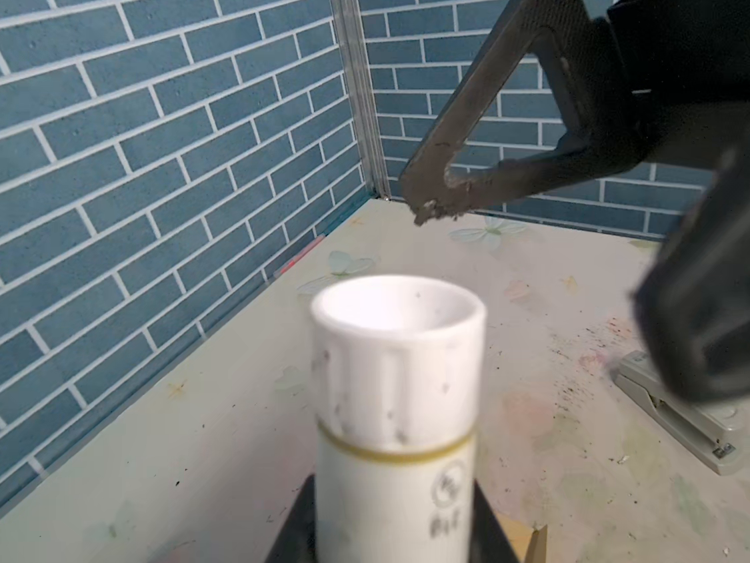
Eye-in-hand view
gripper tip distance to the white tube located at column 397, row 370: 5 centimeters
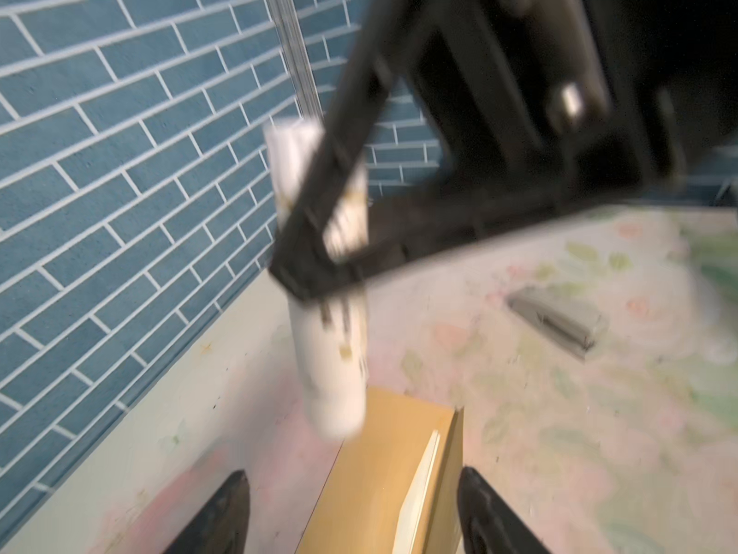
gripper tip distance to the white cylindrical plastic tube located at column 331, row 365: 3 centimeters
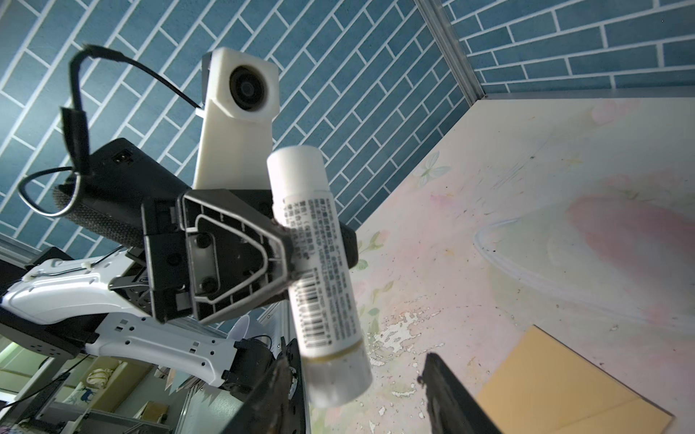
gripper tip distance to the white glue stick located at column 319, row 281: 3 centimeters
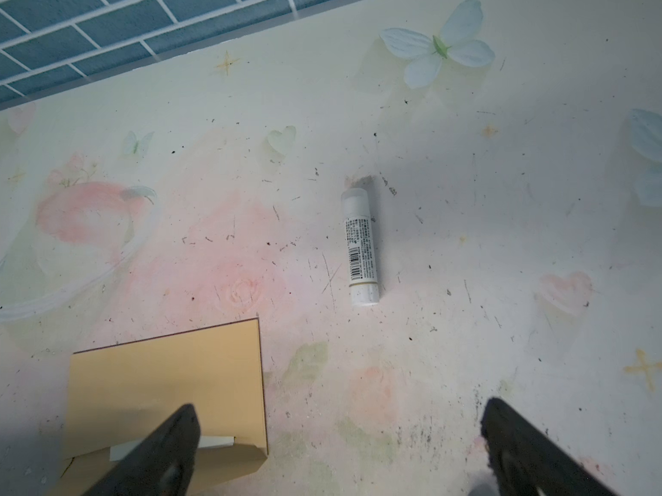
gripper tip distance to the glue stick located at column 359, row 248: 16 centimeters
